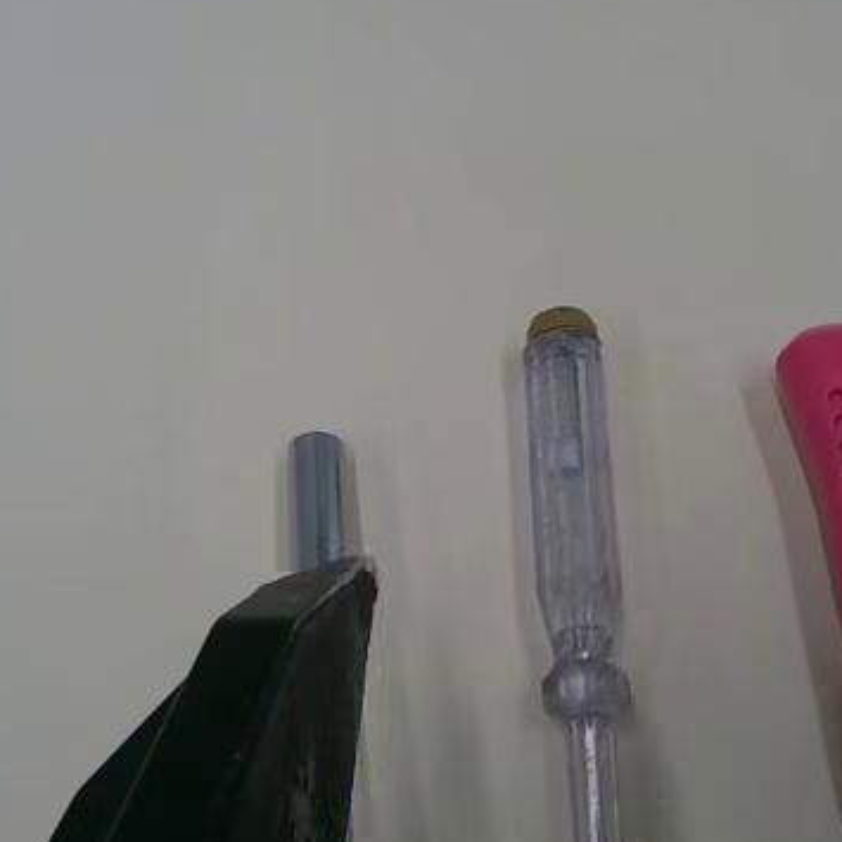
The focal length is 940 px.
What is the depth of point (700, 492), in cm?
15.8
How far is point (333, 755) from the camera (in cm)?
8.5
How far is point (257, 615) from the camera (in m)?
0.079
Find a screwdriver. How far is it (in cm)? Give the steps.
Pixel: (587, 696)
Edges: (543, 688), (628, 682)
Size in pixels = √((628 - 543)² + (688 - 682)²) = 85 px
True size ≈ 1.2 cm
Depth = focal length · true size / size in pixels = 940 · 1.2 / 85 = 13.3 cm
